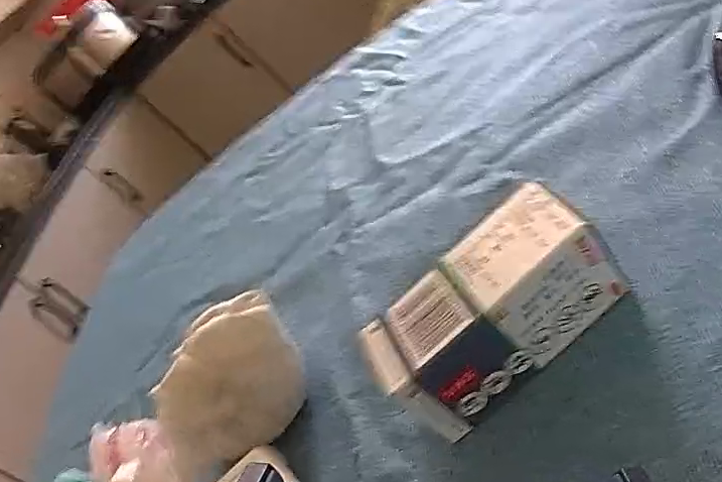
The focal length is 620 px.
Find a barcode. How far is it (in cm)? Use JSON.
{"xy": [429, 312], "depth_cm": 18.9}
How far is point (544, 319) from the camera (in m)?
0.183
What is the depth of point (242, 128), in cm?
168.5
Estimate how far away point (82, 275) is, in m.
1.216
